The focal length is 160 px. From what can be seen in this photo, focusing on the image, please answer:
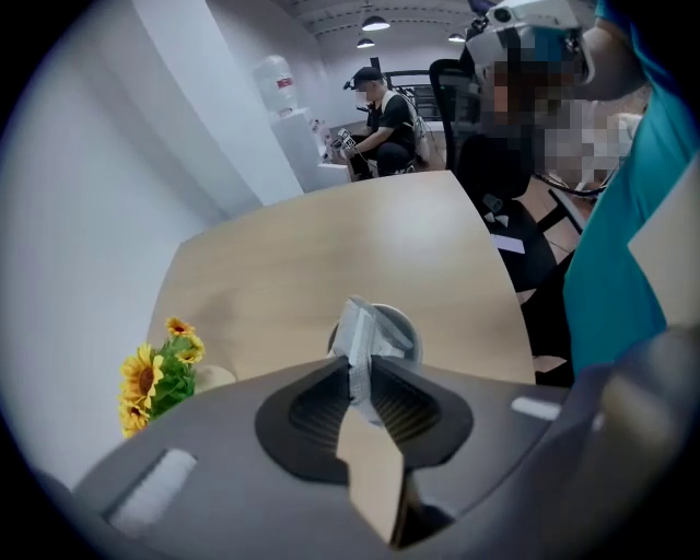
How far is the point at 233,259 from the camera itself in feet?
1.079

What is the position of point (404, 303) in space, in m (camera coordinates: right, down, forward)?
(0.068, 0.033, 0.207)

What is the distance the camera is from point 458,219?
25.2cm

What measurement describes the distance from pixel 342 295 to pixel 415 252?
0.126m

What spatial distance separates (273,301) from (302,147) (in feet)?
4.509

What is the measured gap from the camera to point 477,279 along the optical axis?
19.8cm

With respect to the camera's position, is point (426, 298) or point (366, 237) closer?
point (426, 298)

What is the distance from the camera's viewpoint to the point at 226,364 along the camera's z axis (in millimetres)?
216

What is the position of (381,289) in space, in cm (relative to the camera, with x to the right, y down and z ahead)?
(4.0, 1.5, 22.4)

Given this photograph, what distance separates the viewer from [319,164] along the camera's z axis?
1223 mm

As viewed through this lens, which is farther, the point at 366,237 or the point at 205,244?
the point at 205,244

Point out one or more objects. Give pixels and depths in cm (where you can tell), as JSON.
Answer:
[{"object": "grey cup", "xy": [407, 327]}, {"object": "wooden table", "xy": [360, 241], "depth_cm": 27.1}]

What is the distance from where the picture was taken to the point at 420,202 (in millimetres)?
287

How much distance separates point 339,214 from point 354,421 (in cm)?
33.1

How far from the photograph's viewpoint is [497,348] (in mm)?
152

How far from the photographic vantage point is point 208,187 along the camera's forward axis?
1.996 ft

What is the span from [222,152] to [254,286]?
2.269 ft

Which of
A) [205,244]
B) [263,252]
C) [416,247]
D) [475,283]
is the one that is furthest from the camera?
[205,244]
